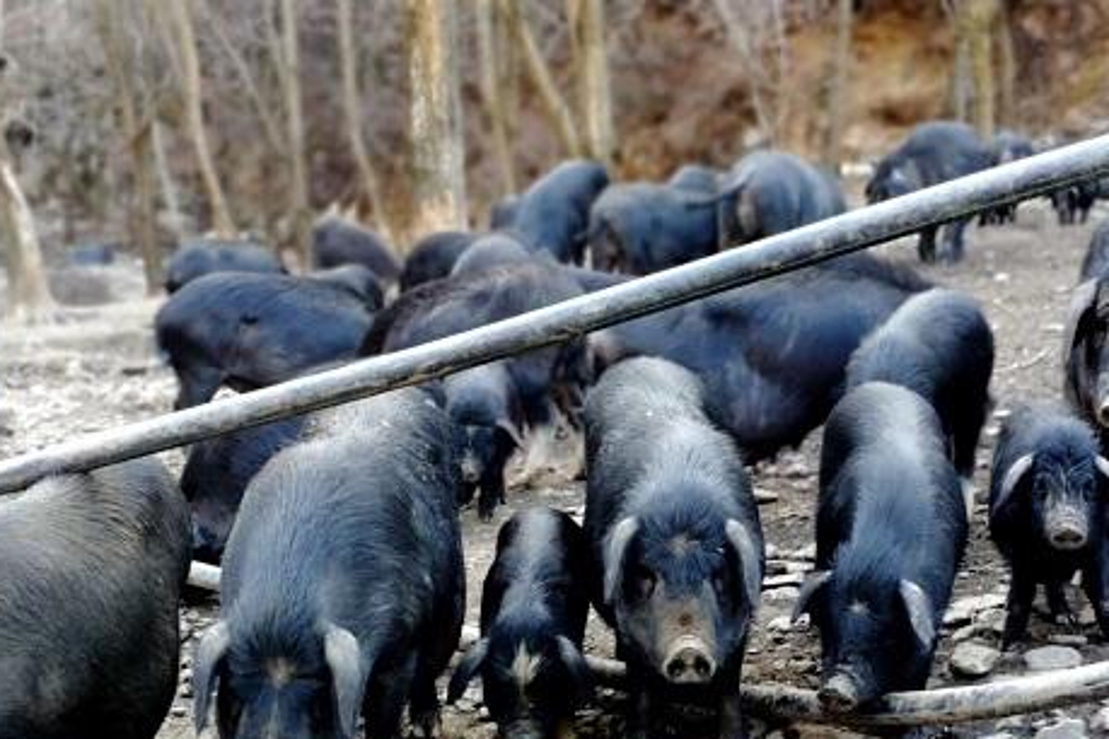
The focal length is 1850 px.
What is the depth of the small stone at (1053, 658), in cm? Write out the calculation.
Opposite edges: (1024, 660), (1081, 653)
Real size ≈ 16.1 cm
Size in pixels = √((1081 - 1024)² + (660 - 653)²) = 57 px
Distance = focal length × real size / size in pixels = 1850 × 16.1 / 57 = 522.5 cm
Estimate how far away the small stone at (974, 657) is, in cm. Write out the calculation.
Opposite edges: (948, 658), (1000, 658)
Real size ≈ 14.7 cm
Size in pixels = 1000 - 948 = 52 px
Distance = focal length × real size / size in pixels = 1850 × 14.7 / 52 = 523.0 cm
